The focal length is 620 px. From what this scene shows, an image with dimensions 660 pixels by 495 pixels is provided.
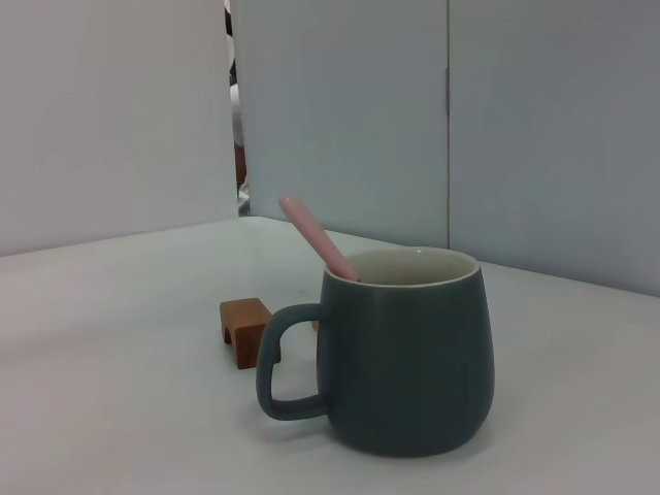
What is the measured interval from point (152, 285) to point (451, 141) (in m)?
0.345

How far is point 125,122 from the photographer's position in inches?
32.95

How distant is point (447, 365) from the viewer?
11.47 inches

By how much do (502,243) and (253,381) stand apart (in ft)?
1.149

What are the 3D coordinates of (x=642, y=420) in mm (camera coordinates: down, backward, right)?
(90, -332, 161)

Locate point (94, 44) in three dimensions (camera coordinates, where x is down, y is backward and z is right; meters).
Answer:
(-0.258, -0.796, -0.306)

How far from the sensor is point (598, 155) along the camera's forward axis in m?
0.552

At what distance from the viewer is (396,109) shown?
28.40 inches

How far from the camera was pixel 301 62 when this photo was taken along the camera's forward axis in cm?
82.8

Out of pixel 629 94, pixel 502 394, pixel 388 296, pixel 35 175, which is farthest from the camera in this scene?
pixel 35 175

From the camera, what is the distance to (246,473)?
11.57 inches

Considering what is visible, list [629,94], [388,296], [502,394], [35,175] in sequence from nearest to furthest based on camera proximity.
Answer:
1. [388,296]
2. [502,394]
3. [629,94]
4. [35,175]

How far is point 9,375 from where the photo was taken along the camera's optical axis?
41.5cm

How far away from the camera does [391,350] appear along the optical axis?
28.9 cm

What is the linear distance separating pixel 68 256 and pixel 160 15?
342 mm

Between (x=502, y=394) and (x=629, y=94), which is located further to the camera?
(x=629, y=94)

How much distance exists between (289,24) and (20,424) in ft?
2.077

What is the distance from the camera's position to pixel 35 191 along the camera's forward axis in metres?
0.784

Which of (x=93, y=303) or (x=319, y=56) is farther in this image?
(x=319, y=56)

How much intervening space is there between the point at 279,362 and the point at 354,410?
0.127 meters

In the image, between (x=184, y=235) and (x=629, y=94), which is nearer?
(x=629, y=94)

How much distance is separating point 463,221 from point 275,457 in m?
0.430

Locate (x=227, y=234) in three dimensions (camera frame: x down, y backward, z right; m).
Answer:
(-0.020, -0.860, -0.151)
